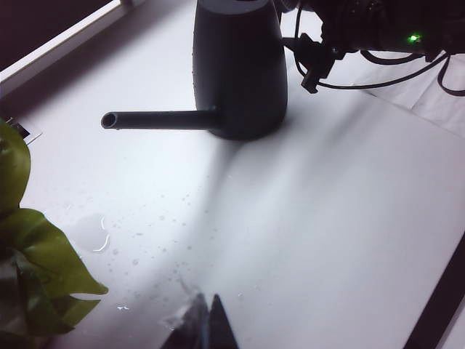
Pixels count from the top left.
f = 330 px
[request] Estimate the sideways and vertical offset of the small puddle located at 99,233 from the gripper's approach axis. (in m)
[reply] 0.168 m to the left, 0.186 m down
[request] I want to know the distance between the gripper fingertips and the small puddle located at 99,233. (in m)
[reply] about 0.363 m
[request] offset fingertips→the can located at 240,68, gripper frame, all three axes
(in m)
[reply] 0.009 m to the right, 0.002 m up, 0.330 m forward
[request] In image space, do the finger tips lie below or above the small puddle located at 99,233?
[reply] below
